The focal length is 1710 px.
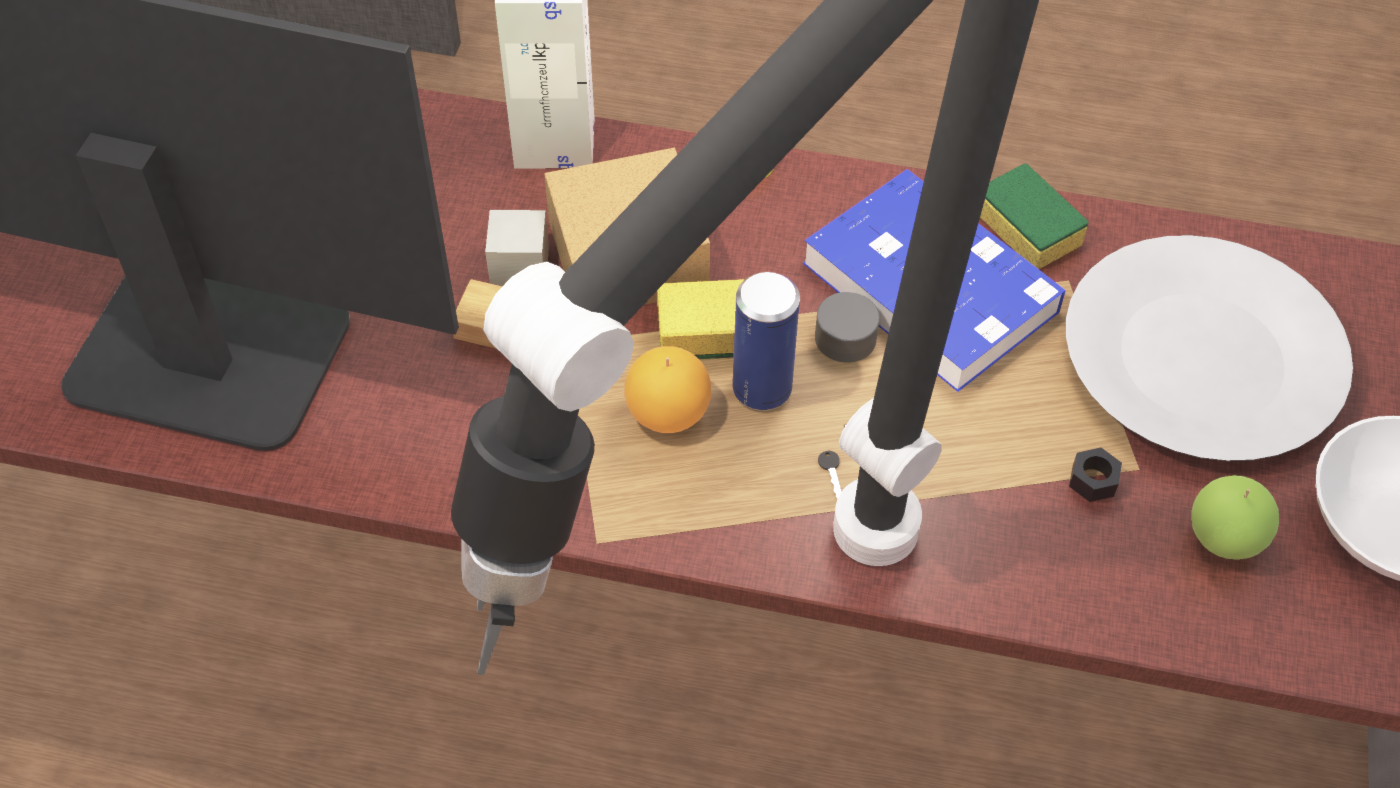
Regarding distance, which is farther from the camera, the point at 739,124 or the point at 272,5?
the point at 272,5

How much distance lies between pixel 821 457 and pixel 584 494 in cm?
20.6

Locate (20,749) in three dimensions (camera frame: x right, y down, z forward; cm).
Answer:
(-81.4, 42.6, 204.4)

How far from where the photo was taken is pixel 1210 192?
2585 mm

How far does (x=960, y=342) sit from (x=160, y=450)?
704mm

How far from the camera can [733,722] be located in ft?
6.793

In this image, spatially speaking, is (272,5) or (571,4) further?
(272,5)

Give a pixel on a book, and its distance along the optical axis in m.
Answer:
[987, 294], 1.539 m

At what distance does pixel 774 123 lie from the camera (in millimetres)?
881

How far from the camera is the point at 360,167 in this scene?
1.258 meters

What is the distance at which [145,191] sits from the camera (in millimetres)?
1309

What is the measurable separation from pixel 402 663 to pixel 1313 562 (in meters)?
1.138

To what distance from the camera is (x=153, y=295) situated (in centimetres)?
142.4

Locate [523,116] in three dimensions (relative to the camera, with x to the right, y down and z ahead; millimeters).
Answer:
(-167, -263, 1614)

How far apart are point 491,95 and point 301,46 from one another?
1.545 meters

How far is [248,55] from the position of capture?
119.2 centimetres

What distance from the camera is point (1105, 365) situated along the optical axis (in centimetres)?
152.2

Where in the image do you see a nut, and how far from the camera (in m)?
(1100, 464), 1.460 m

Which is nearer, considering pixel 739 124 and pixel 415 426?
pixel 739 124
